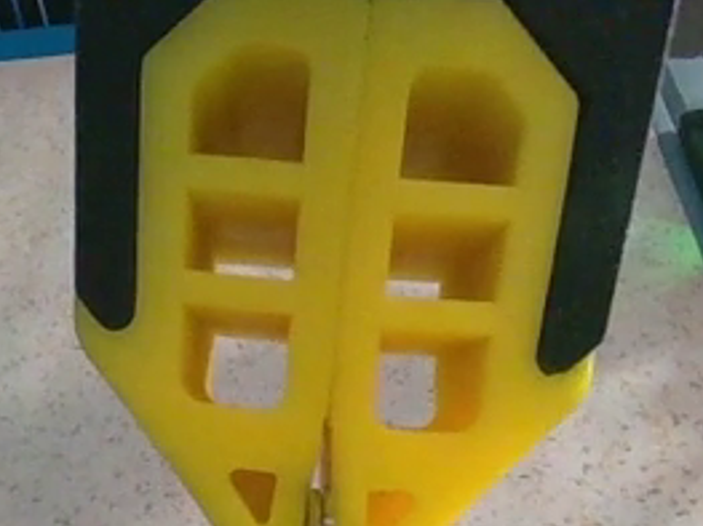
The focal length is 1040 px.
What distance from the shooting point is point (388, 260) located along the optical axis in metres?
0.098

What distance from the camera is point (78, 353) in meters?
0.439

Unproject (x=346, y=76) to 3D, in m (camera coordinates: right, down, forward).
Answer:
(-0.001, -0.016, 0.095)

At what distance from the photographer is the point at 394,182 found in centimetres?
9.7

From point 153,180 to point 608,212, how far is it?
4.1cm

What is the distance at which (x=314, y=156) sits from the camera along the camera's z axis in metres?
0.096

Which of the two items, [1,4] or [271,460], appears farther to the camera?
[1,4]

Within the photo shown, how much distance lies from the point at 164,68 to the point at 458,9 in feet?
0.086

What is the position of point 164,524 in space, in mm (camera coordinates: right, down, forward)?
(-67, 93, 360)

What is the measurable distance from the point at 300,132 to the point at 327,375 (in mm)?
24

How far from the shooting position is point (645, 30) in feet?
0.312

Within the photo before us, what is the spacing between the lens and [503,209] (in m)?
0.098

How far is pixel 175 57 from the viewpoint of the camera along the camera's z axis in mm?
94

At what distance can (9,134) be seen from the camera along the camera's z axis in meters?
0.600

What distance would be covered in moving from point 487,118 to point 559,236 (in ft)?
0.042

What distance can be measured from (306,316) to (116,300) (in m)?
0.018

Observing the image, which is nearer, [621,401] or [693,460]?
[693,460]

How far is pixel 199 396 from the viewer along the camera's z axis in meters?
0.102

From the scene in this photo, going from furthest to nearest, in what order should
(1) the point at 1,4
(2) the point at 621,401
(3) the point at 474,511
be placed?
(1) the point at 1,4
(2) the point at 621,401
(3) the point at 474,511

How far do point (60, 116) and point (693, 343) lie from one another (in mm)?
380

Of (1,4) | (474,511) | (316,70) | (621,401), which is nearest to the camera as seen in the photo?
(316,70)

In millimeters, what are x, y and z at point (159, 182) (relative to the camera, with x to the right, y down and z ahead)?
(-18, -7, 96)
